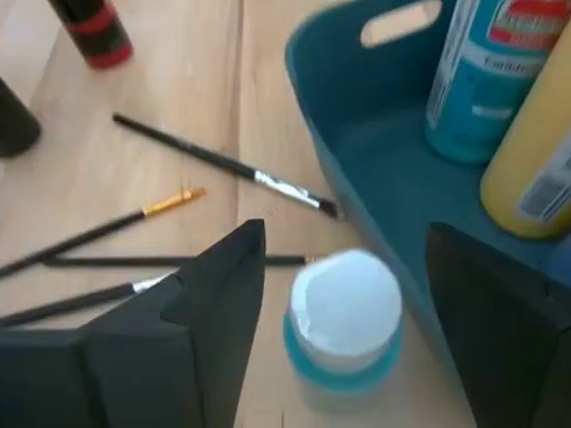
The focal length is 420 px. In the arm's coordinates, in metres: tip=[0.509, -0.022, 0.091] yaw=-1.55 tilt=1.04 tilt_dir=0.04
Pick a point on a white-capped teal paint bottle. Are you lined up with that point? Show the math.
White-capped teal paint bottle: at (342, 318)
Going straight down, the gripper lands at: (353, 267)
Error right in the picture: about -0.003 m
Error up in the picture: about -0.015 m
Picture right, in the arm's axes = (cos(yaw), sin(yaw)) = (cos(-1.55), sin(-1.55)) = (0.021, -1.000)
Picture up, in the arm's axes = (-sin(yaw), cos(yaw)) = (1.000, 0.021)
Move = error right * picture right + error up * picture up = -0.003 * (0.021, -1.000) + (-0.015) * (1.000, 0.021) = (-0.015, 0.003) m
New position = tip + move = (0.509, -0.022) + (-0.015, 0.003) = (0.494, -0.019) m
Distance to move = sqrt((-0.015)^2 + 0.003^2) = 0.015 m
Lined up (within 0.02 m)? 0.015 < 0.02, so yes
